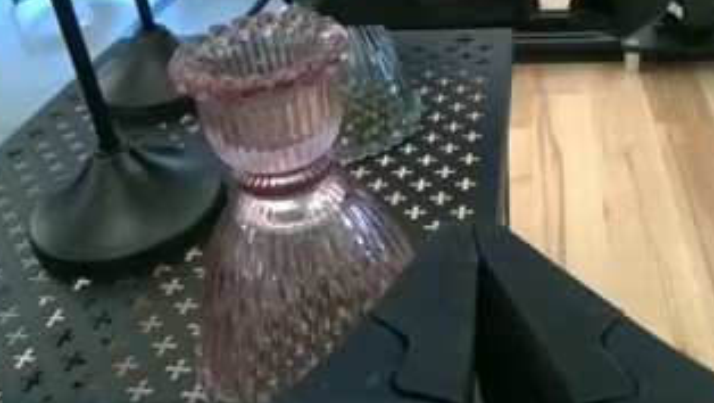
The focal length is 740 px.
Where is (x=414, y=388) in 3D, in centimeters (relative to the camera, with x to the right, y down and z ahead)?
(0.5, 1.5, 6.2)

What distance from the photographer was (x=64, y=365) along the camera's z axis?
0.224 m

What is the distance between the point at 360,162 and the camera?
28.8 centimetres

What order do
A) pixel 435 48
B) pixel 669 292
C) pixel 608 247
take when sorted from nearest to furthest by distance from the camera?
pixel 435 48 → pixel 669 292 → pixel 608 247

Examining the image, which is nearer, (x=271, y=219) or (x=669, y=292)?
(x=271, y=219)

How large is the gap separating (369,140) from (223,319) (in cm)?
12.2

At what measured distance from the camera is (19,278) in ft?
0.850

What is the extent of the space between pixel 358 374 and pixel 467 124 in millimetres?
247

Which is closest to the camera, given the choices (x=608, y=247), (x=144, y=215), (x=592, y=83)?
(x=144, y=215)

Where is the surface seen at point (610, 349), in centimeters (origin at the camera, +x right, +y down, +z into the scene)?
(2.3, 1.3, 6.7)

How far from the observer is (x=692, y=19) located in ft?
1.949

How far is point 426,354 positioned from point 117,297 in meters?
0.196

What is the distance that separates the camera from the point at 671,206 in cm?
45.8

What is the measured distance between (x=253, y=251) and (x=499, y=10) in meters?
0.143

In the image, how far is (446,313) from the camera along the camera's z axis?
0.076 m

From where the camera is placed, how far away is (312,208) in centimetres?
18.7

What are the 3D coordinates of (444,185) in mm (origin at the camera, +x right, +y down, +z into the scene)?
(32, -6, 270)

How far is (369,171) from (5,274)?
13.1 cm

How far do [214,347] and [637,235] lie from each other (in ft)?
1.044

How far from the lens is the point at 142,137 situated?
33.1cm

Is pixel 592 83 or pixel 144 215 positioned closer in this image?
pixel 144 215

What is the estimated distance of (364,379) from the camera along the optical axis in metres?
0.063

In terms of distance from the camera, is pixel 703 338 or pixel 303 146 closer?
pixel 303 146
